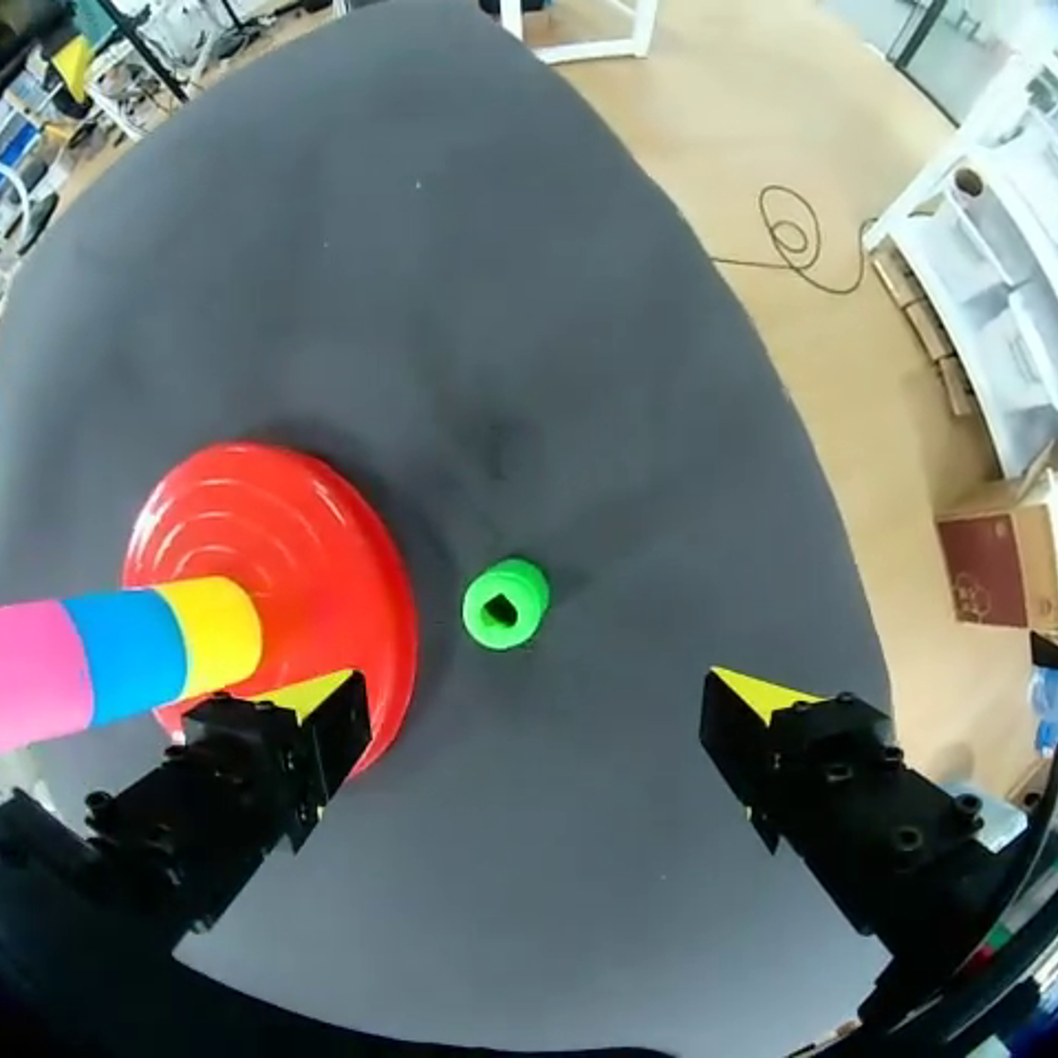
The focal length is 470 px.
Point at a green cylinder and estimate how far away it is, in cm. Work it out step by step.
Position in the image: (508, 602)
Endpoints: (479, 576), (537, 634)
Size in pixels = sqrt((537 - 479)^2 + (634 - 576)^2) = 82 px
Physical size ≈ 2.5 cm
Depth = focal length * physical size / size in pixels = 470 * 2.5 / 82 = 14.3 cm
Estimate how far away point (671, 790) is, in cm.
17.8
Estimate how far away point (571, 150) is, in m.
0.202
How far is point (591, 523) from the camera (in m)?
0.188
